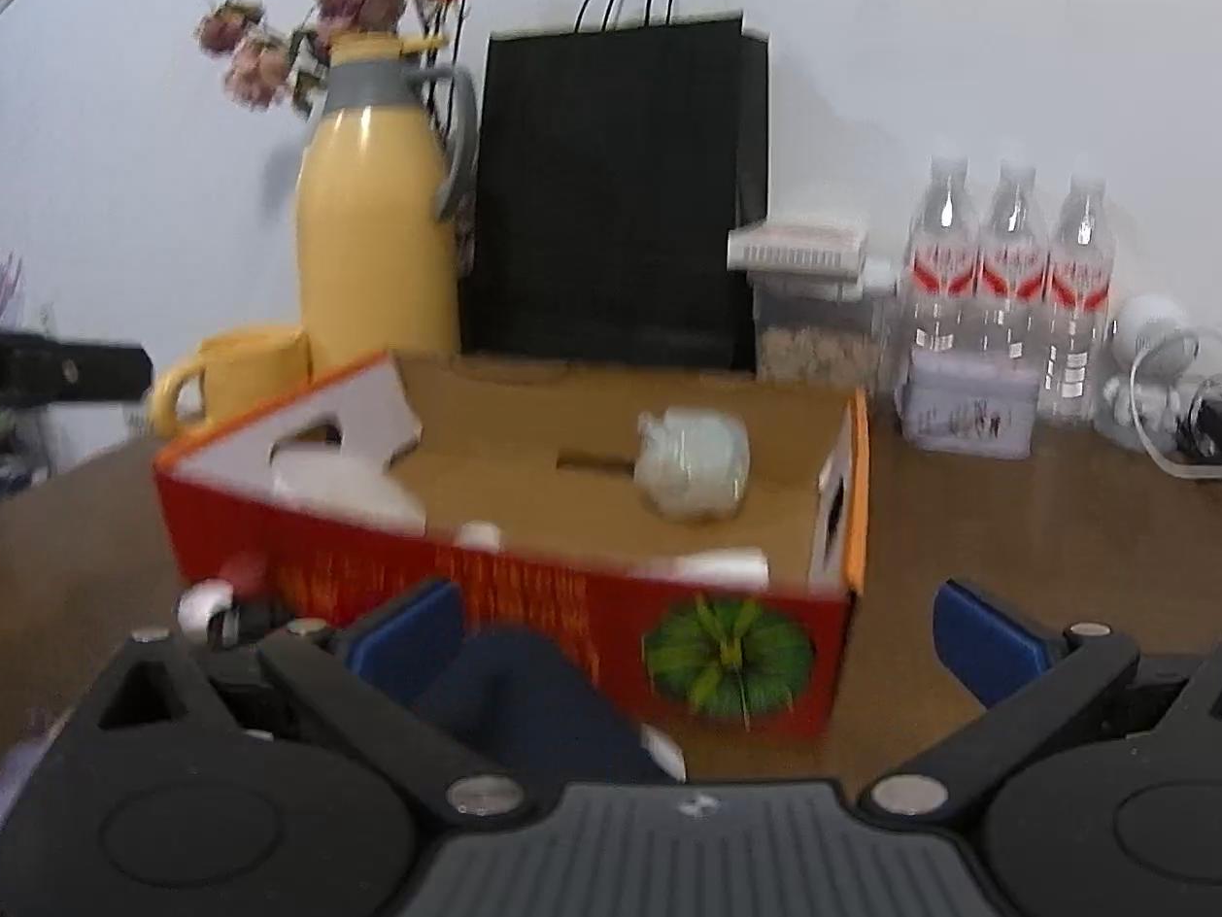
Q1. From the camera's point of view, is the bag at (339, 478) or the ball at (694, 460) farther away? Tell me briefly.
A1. The ball, I'd say.

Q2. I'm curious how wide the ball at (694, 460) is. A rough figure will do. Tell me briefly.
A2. Around 63 millimeters, I'd say.

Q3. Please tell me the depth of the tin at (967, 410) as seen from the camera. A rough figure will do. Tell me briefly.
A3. Roughly 527 millimeters from the viewpoint.

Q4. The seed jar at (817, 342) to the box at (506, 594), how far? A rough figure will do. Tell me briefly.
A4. Best guess: 368 millimeters.

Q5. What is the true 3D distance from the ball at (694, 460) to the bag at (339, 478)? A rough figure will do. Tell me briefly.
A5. Best guess: 187 millimeters.

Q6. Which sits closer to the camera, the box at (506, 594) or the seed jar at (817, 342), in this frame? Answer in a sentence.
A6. The box is nearer the lens.

